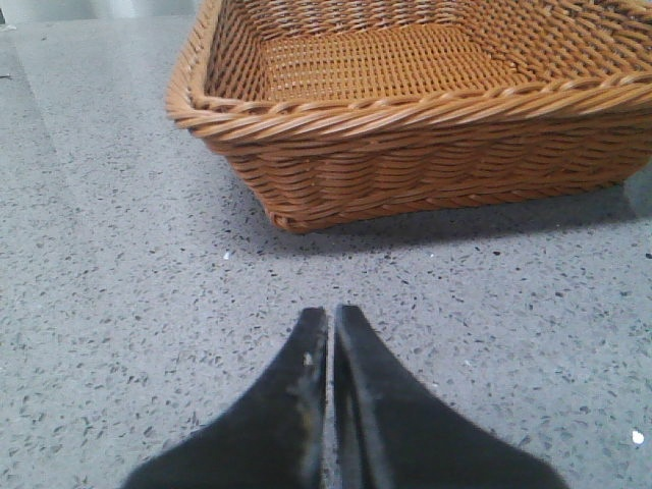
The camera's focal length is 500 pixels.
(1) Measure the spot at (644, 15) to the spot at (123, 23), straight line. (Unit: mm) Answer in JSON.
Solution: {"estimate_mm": 504}
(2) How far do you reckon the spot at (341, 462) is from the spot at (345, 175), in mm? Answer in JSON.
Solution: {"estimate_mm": 118}
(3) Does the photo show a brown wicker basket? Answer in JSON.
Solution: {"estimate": true}
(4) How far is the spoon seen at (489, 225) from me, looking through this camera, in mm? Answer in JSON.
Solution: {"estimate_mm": null}
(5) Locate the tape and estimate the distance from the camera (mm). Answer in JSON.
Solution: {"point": null, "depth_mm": null}
